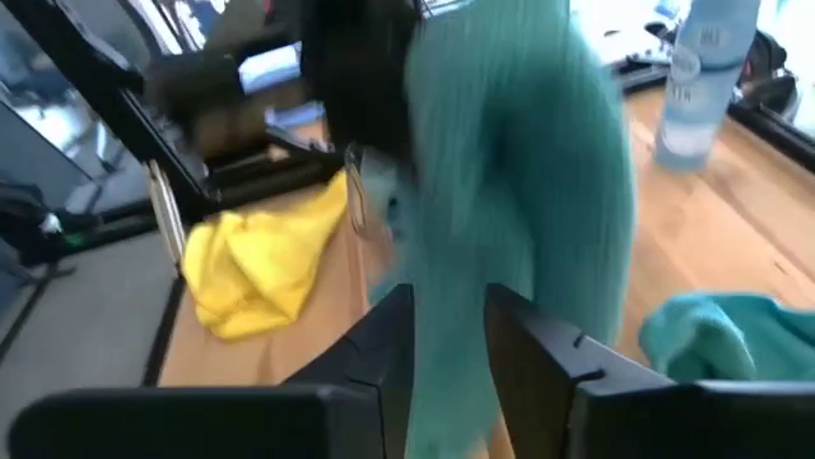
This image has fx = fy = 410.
Operator: What is the full left/right, up/down, forward/back move of the jaws toward the teal cloth seen at <717, 335>, in inches? Reply in plain English.
Robot: To get to the teal cloth seen at <717, 335>: 7.8 inches right, 4.4 inches down and 5.7 inches forward.
Operator: How much more forward travel do the fingers need to be level with the yellow microfiber towel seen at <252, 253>, in inches? Tell me briefly.
Robot: 14.0 inches more.
Operator: In this picture, the yellow microfiber towel is left of the gripper or right? Answer in a sentence.
Robot: Pretty sure it's left.
